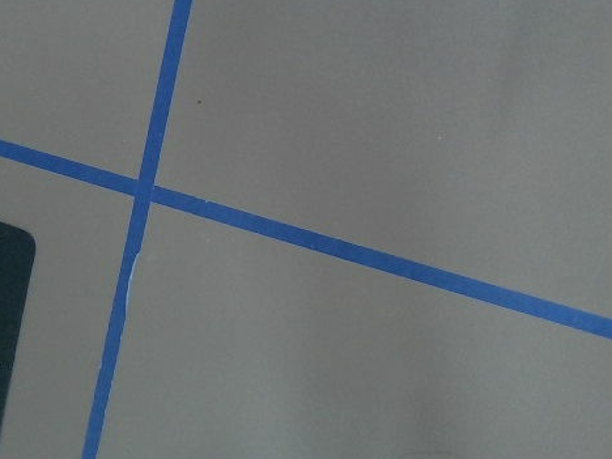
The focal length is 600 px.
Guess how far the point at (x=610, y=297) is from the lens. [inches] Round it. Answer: Roughly 12 in from the viewpoint.
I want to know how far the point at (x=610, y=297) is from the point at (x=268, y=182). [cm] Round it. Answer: Just about 18 cm.
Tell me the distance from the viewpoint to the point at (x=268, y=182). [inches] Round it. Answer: 13 in, roughly.
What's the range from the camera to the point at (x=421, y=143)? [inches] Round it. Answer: About 12 in.
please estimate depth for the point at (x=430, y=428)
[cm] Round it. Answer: Maybe 34 cm.
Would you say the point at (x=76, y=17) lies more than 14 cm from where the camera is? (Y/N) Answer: Y.
